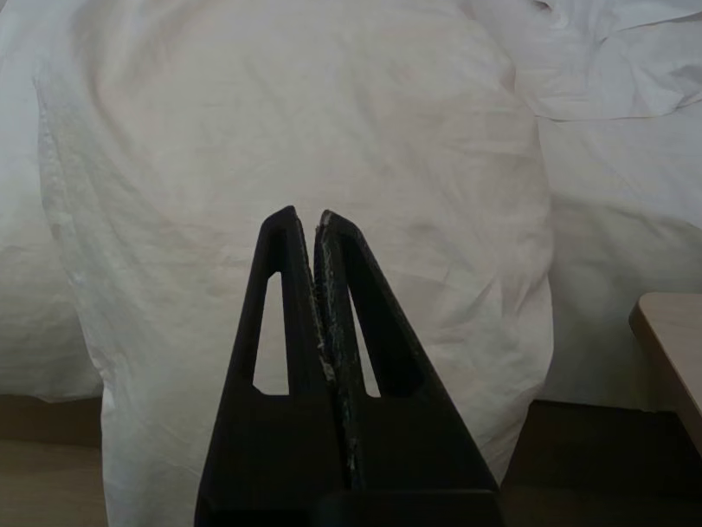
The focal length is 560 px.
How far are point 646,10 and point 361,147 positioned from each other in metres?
0.34

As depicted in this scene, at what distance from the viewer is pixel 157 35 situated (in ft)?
1.21

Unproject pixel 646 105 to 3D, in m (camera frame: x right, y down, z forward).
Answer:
(0.245, -0.133, 0.506)

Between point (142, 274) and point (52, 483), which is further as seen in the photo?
point (52, 483)

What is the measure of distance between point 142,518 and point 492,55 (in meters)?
0.42

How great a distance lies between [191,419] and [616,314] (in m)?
0.36

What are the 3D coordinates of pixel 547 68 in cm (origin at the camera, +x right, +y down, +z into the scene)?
(18.3, -18.5, 55.8)

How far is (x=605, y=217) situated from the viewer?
46.8cm

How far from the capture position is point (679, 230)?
0.47m

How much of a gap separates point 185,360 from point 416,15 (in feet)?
0.96

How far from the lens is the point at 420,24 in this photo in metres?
0.41

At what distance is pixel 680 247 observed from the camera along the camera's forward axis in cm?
47.3

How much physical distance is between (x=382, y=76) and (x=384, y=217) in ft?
0.33

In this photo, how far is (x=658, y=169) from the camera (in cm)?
48.2

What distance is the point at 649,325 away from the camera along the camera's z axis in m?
0.43

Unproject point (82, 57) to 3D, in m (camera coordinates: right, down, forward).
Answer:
(-0.177, -0.136, 0.344)

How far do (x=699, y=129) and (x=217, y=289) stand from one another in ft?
1.38

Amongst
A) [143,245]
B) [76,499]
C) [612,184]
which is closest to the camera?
[143,245]

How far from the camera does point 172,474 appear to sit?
0.38m

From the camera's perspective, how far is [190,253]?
1.098 ft

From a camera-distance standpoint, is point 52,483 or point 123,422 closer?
point 123,422

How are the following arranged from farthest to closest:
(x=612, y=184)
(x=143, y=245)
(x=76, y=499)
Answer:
(x=76, y=499) > (x=612, y=184) > (x=143, y=245)

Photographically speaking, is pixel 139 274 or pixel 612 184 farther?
pixel 612 184
